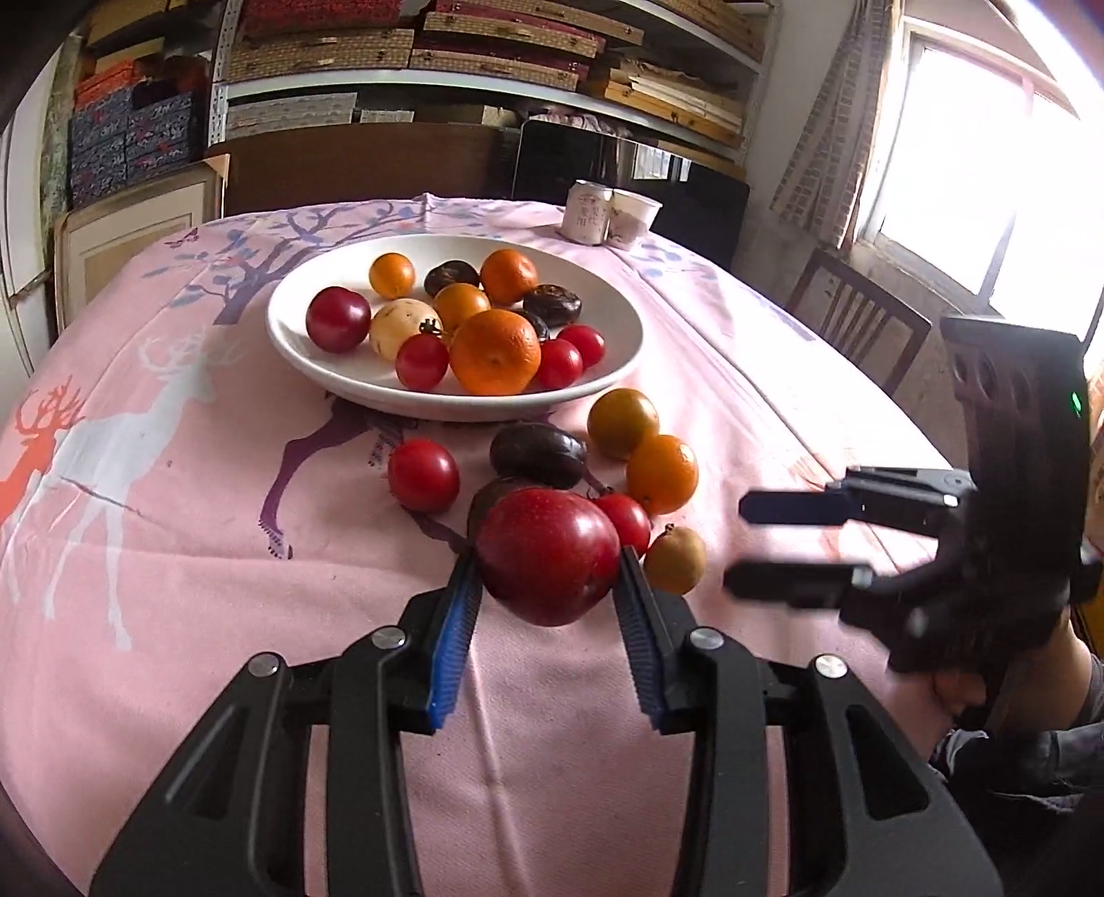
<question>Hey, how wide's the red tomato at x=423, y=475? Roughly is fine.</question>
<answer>around 1 inch</answer>
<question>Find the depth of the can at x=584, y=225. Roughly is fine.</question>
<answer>around 21 inches</answer>
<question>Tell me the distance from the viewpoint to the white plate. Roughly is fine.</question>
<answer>around 12 inches</answer>
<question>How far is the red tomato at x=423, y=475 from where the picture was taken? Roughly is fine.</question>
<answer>around 6 inches</answer>
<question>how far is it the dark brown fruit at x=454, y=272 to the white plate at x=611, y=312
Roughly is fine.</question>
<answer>around 5 inches</answer>
